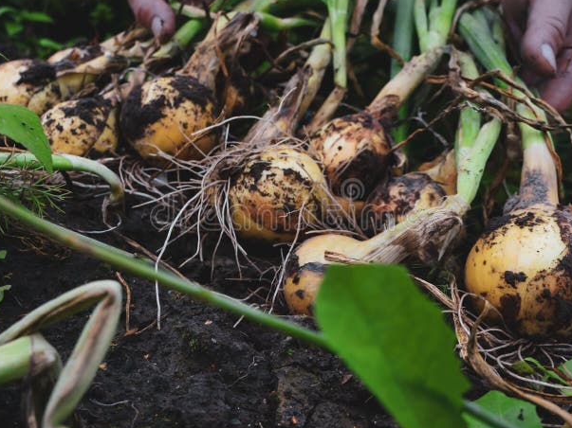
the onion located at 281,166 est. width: 5.9 cm.
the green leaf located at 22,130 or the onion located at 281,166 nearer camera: The green leaf.
